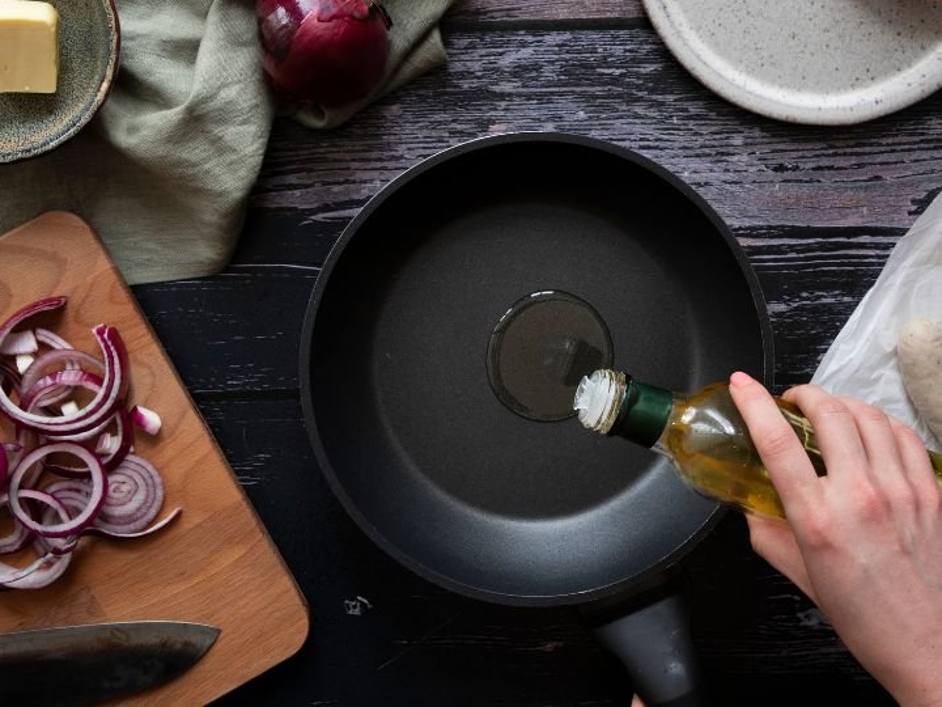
the butter on plate seen at x=17, y=46 depth value:
30 inches.
camera depth of the olive oil bottle seen at x=726, y=444:
26 inches.
